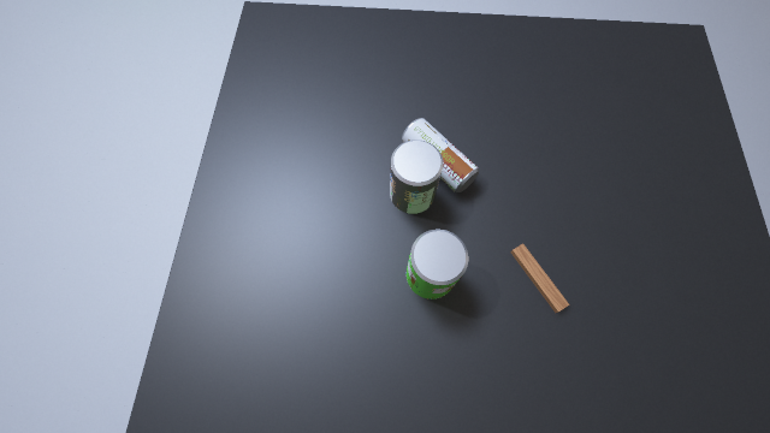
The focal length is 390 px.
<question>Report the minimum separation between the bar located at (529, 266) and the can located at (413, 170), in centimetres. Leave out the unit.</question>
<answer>14</answer>
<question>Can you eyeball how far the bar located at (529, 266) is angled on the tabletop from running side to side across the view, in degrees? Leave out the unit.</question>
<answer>59</answer>
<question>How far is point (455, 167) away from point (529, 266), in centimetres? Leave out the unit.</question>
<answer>19</answer>
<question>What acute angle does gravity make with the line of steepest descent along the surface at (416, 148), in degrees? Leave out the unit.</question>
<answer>90</answer>
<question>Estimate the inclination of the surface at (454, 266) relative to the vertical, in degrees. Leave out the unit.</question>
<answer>90</answer>
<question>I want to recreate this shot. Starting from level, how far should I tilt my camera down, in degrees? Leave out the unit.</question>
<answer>68</answer>
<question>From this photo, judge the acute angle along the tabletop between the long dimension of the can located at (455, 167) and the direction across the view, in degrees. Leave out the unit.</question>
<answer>48</answer>
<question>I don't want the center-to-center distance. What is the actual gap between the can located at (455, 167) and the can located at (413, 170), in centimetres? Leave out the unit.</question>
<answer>1</answer>
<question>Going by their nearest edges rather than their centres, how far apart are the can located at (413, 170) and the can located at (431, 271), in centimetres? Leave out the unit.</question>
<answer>6</answer>
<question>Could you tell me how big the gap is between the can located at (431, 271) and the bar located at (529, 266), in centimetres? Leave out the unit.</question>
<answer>10</answer>
